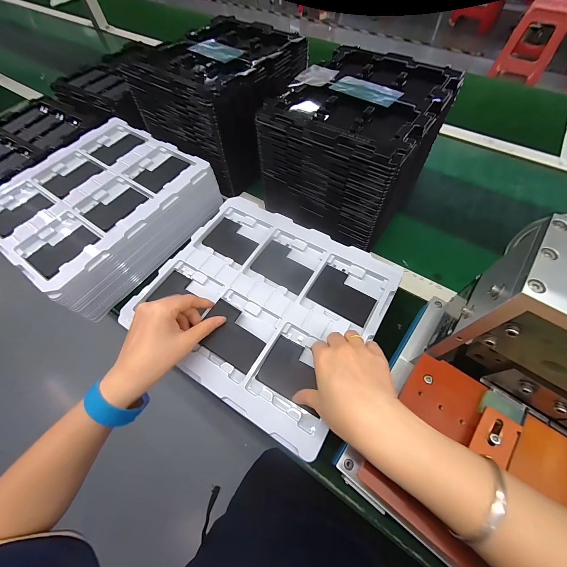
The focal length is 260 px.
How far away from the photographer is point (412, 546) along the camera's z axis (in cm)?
28.7

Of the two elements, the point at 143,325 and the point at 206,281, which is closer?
the point at 143,325

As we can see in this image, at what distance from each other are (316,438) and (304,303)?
163 mm

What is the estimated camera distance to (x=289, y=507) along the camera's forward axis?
0.418 metres

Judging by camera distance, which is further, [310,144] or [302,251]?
[302,251]

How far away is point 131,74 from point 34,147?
0.268m

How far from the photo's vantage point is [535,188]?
517 millimetres

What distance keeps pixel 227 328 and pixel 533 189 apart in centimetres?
63.9

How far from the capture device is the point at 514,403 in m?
0.241

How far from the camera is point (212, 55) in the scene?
1.505 feet

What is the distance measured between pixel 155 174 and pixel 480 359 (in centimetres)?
54.3

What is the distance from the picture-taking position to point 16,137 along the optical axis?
54.5 centimetres

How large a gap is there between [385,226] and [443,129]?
341mm

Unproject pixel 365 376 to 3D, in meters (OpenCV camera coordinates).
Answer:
(0.073, 0.082, 0.232)

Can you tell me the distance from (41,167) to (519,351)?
728mm

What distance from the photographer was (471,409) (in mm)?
247

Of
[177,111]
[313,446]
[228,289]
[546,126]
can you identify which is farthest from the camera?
[546,126]

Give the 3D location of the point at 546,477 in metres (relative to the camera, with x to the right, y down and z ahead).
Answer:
(0.222, 0.163, 0.221)

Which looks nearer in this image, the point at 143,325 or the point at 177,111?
the point at 143,325

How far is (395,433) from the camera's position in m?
0.192

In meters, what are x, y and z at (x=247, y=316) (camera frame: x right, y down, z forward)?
(-0.049, 0.046, 0.365)

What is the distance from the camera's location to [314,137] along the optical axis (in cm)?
34.7

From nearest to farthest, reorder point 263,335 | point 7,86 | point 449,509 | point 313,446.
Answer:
point 449,509, point 313,446, point 263,335, point 7,86
